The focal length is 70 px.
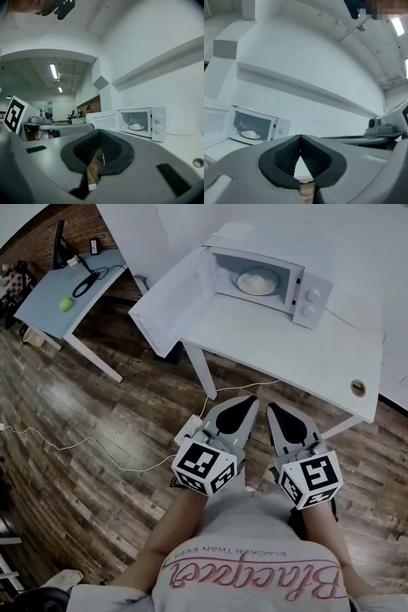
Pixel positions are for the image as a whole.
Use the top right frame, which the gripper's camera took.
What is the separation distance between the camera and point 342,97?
115.8 centimetres

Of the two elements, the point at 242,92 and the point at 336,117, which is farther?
the point at 336,117

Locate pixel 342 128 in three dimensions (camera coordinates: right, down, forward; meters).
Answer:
(0.674, 0.504, 1.236)

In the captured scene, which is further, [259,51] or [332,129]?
[332,129]

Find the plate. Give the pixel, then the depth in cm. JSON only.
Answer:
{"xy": [257, 137], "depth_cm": 45.2}

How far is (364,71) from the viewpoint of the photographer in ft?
6.26

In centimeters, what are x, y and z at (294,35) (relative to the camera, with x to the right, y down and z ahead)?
(-18.5, -113.0, 95.1)

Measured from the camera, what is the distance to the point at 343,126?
1.27 m

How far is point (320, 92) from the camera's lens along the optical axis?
1114 millimetres

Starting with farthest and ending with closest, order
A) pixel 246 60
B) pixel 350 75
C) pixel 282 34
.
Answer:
pixel 350 75 → pixel 282 34 → pixel 246 60

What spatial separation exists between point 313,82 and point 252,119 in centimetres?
78.5

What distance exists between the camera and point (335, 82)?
112.0 centimetres

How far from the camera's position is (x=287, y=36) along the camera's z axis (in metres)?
0.89

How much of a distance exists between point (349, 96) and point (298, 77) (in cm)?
98.8

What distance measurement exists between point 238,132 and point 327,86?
3.731ft

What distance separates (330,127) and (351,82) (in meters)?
1.03

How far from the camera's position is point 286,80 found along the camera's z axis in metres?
0.92

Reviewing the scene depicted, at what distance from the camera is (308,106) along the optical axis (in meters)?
1.02
